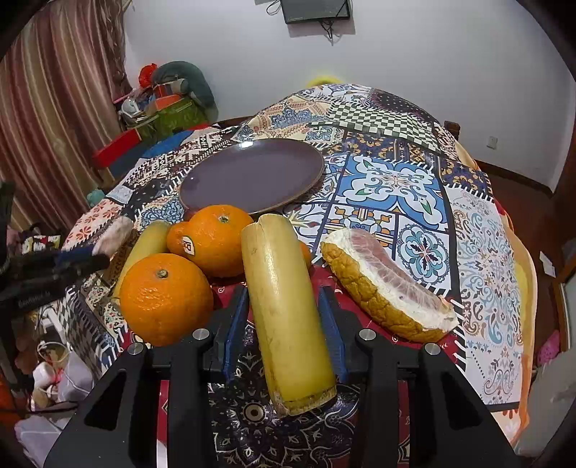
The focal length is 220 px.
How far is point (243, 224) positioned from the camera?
16.8 centimetres

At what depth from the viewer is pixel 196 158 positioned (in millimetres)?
381

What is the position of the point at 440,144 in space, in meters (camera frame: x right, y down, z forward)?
(0.342, -0.203, 0.358)

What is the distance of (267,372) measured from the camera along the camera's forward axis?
0.088 meters

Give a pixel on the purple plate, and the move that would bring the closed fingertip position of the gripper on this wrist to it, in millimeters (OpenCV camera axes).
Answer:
[252,176], offset (-40, -120, 161)

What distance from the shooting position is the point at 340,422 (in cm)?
8.8

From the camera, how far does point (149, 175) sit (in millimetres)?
391

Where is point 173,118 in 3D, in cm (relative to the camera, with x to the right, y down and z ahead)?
(-77.0, -86.1, 128.6)

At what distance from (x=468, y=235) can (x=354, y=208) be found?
0.132 m

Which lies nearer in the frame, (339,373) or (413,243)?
(339,373)

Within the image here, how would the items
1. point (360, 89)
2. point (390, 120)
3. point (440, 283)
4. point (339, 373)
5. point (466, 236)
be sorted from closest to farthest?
point (339, 373)
point (440, 283)
point (466, 236)
point (390, 120)
point (360, 89)

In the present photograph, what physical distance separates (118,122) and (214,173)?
180.6 centimetres

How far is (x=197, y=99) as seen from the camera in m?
1.367

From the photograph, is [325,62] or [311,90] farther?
[325,62]

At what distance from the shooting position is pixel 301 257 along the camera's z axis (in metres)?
0.120

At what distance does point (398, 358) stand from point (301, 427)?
2.75 inches

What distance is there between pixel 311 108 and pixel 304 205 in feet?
1.344

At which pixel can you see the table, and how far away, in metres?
(396,180), 0.236 metres

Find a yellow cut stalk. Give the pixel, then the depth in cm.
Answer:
[284, 306], 9.8 cm

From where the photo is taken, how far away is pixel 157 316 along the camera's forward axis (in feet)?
0.348
